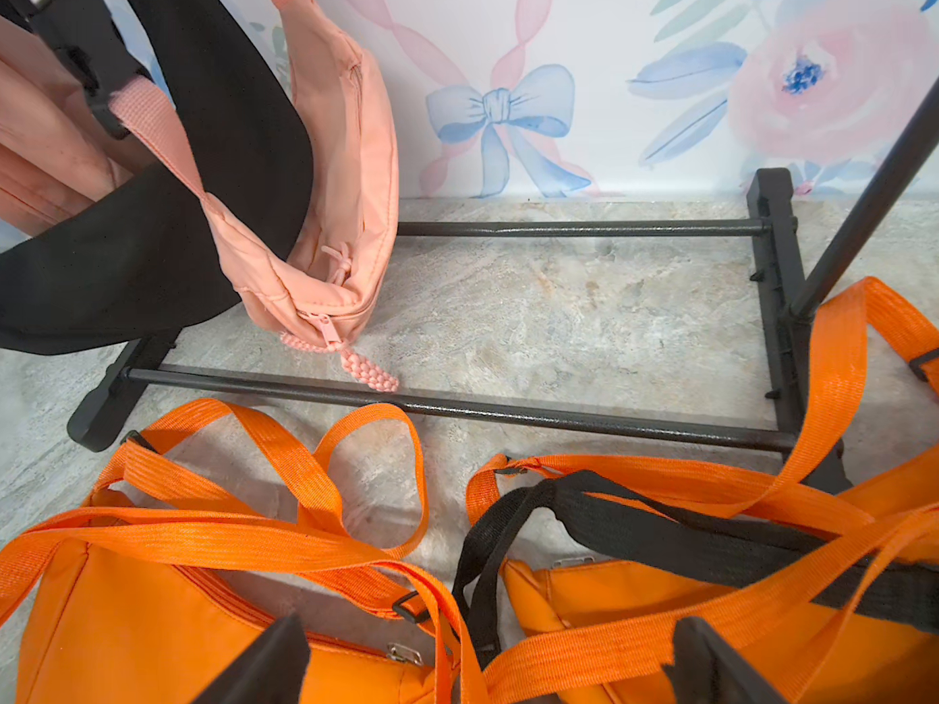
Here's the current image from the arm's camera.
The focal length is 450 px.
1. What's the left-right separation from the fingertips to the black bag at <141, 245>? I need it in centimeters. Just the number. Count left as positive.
23.9
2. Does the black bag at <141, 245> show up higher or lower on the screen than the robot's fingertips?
higher
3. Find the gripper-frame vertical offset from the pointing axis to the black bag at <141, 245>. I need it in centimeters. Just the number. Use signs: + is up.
3.0
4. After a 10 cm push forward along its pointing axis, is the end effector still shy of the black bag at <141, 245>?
yes
